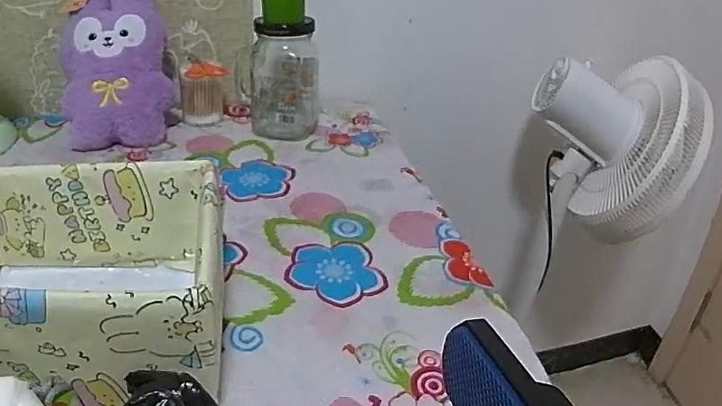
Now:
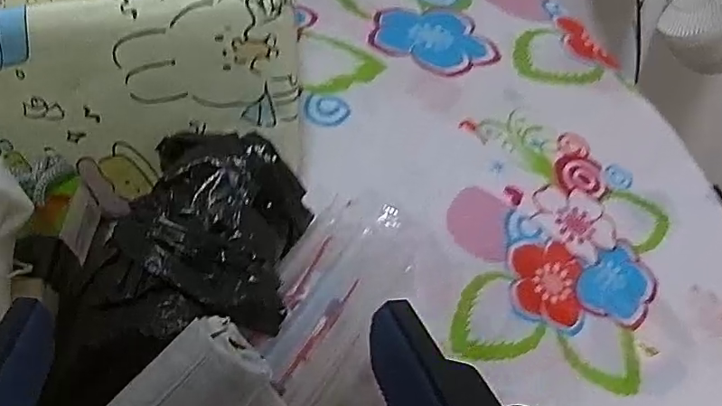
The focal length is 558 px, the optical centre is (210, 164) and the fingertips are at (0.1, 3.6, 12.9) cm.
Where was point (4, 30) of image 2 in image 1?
[30, 304]
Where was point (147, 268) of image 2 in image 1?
out of view
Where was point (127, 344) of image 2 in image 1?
out of view
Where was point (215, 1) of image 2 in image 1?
[163, 301]
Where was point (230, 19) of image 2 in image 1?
[173, 311]
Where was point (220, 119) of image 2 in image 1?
[166, 364]
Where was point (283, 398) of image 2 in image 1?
out of view
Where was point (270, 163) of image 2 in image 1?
[196, 393]
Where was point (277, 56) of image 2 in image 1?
[202, 331]
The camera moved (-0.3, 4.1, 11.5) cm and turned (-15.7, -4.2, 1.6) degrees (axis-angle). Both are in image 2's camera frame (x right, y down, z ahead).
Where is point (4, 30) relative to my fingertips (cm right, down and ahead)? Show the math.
In image 1: (30, 304)
Lens distortion: too large to triangulate
Depth by eye ≈ 16.9 cm
Right of the camera ≈ -6.7 cm
Down from the camera ≈ -4.4 cm
From the fingertips = (right, down, depth) - fingertips = (-6.7, -4.4, 16.9) - (0.1, 3.6, 12.9) = (-6.8, -8.0, 4.0) cm
Between the fingers? no
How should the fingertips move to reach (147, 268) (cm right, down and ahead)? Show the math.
In image 1: out of view, so can't triangulate
Depth by eye ≈ 15.6 cm
Right of the camera = (x - centre x) × depth / focal length = (147 - 210) × 15.6 / 558 = -1.8 cm
Down from the camera = (y - centre y) × depth / focal length = (268 - 164) × 15.6 / 558 = 2.9 cm
From the fingertips = (right, down, depth) - fingertips = (-1.8, 2.9, 15.6) - (0.1, 3.6, 12.9) = (-1.9, -0.7, 2.7) cm
Between the fingers? no
